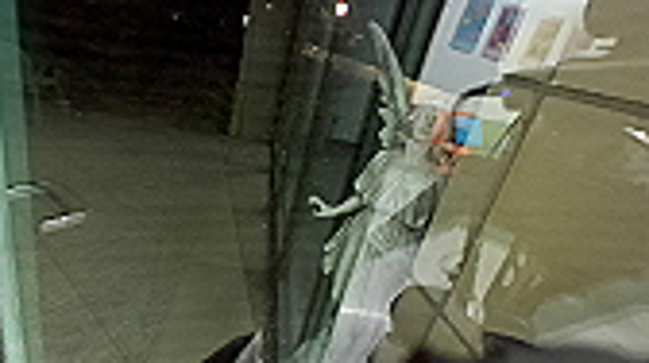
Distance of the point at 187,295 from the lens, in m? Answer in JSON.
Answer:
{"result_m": 1.642}
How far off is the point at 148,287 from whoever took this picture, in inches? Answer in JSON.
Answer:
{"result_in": 64.0}
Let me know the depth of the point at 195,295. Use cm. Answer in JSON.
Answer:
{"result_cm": 165.2}
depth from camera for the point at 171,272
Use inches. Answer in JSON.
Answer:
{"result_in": 68.4}
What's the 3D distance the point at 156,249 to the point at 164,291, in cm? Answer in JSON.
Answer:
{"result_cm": 30.7}
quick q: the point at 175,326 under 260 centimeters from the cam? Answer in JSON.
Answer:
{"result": true}
